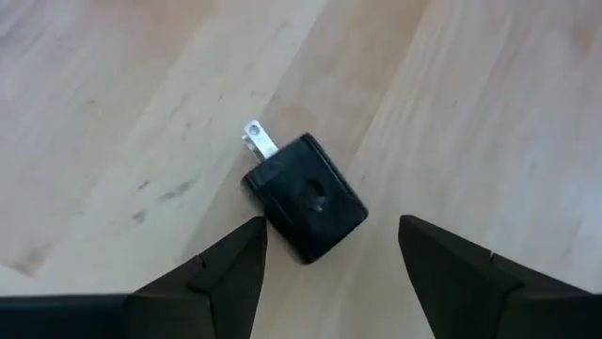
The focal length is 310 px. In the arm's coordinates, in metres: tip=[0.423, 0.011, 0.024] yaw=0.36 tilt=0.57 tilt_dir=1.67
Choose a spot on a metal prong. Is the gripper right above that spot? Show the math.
Metal prong: pixel (260, 144)
Spot straight below the gripper: (327, 226)
Gap right in the picture ≈ -0.026 m
Gap up in the picture ≈ 0.036 m
Picture right, in the arm's axes = (cos(yaw), sin(yaw)) = (cos(0.36), sin(0.36)) = (0.936, 0.352)
Picture up, in the arm's axes = (-sin(yaw), cos(yaw)) = (-0.352, 0.936)
Move = gap right · picture right + gap up · picture up = -0.026 · (0.936, 0.352) + 0.036 · (-0.352, 0.936) = (-0.037, 0.025) m
Target = tip + move = (0.423, 0.011) + (-0.037, 0.025) = (0.386, 0.036) m
Length of the move = √((-0.037)² + 0.025²) = 0.045 m
Lined up (within 0.02 m)? 0.045 ≥ 0.02, so no
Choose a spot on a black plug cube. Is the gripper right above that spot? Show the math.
Black plug cube: pixel (304, 192)
Spot straight below the gripper: (327, 226)
Gap right in the picture ≈ -0.008 m
Gap up in the picture ≈ 0.013 m
Picture right, in the arm's axes = (cos(yaw), sin(yaw)) = (cos(0.36), sin(0.36)) = (0.936, 0.352)
Picture up, in the arm's axes = (-sin(yaw), cos(yaw)) = (-0.352, 0.936)
Move = gap right · picture right + gap up · picture up = -0.008 · (0.936, 0.352) + 0.013 · (-0.352, 0.936) = (-0.012, 0.009) m
Target = tip + move = (0.423, 0.011) + (-0.012, 0.009) = (0.411, 0.020) m
Length of the move = √((-0.012)² + 0.009²) = 0.015 m
Lined up (within 0.02 m)? 0.015 < 0.02, so yes
